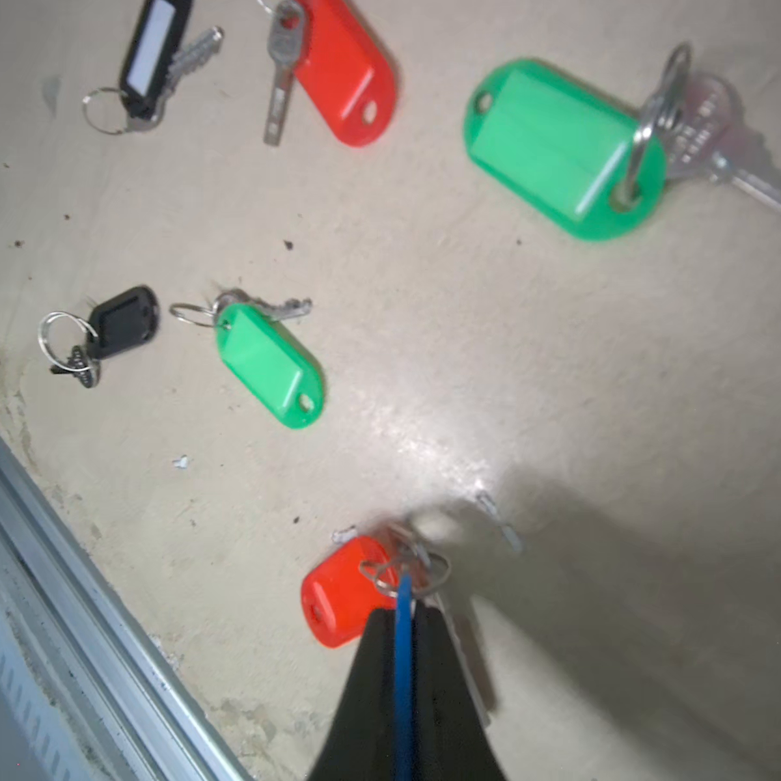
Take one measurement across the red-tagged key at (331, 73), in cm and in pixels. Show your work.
Actual size: about 2.4 cm
Edges: (306, 91), (376, 43)
Size in pixels = sqrt((376 - 306)^2 + (91 - 43)^2) = 85 px
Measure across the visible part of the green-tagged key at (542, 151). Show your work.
Actual size: about 3.9 cm
Edges: (472, 158), (658, 141)
Size in pixels = sqrt((658 - 472)^2 + (158 - 141)^2) = 187 px
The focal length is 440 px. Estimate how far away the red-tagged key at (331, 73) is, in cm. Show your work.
Distance = focal length * actual size / size in pixels = 440 * 2.4 / 85 = 12.4 cm
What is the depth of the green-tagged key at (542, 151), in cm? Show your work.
Distance = focal length * actual size / size in pixels = 440 * 3.9 / 187 = 9.2 cm
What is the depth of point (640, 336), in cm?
9.3
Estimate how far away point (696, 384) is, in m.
0.09
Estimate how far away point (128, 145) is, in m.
0.17
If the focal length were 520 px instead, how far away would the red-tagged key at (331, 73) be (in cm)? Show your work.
Distance = focal length * actual size / size in pixels = 520 * 2.4 / 85 = 14.7 cm
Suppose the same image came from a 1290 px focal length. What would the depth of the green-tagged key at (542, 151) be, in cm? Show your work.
Distance = focal length * actual size / size in pixels = 1290 * 3.9 / 187 = 26.9 cm
